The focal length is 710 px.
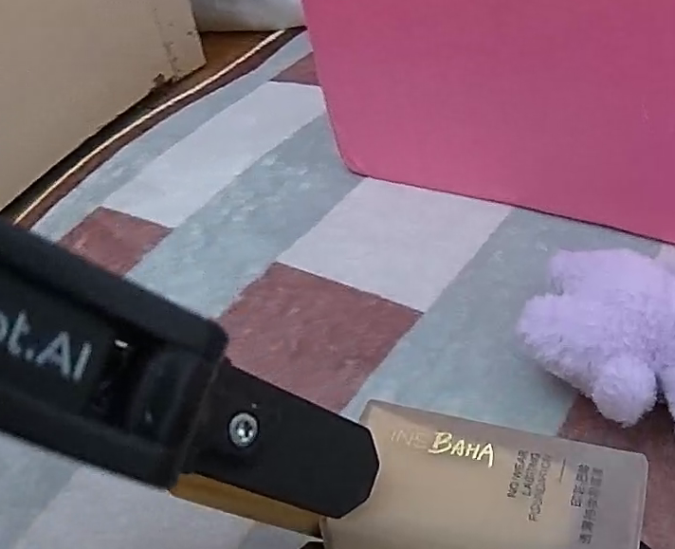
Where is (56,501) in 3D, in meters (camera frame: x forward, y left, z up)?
(0.219, 0.098, -0.072)

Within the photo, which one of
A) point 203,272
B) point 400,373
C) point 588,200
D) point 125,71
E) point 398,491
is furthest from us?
point 125,71

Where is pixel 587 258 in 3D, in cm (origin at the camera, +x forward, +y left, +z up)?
(20.7, -7.6, 0.6)

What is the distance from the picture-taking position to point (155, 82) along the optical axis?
452 millimetres

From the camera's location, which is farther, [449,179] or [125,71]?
[125,71]

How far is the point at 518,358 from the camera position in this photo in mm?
221

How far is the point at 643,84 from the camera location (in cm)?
21.1

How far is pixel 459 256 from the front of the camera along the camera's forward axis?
0.867 feet

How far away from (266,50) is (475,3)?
0.27 metres

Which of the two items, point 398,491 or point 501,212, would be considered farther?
point 501,212

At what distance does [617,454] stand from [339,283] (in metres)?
0.16

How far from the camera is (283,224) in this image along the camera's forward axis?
303 mm

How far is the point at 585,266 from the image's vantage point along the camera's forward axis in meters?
0.20

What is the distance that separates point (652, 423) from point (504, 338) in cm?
5.8

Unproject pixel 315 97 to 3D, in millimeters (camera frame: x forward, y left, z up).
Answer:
(392, 15, 100)

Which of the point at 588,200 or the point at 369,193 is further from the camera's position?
the point at 369,193

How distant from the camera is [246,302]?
0.887ft

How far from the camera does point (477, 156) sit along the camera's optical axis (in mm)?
275

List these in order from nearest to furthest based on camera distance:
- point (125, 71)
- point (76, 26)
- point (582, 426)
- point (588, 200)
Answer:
point (582, 426) → point (588, 200) → point (76, 26) → point (125, 71)

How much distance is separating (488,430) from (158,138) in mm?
321

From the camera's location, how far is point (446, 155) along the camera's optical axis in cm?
28.3

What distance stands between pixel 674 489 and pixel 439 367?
0.278 ft

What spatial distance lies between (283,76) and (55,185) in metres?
0.15
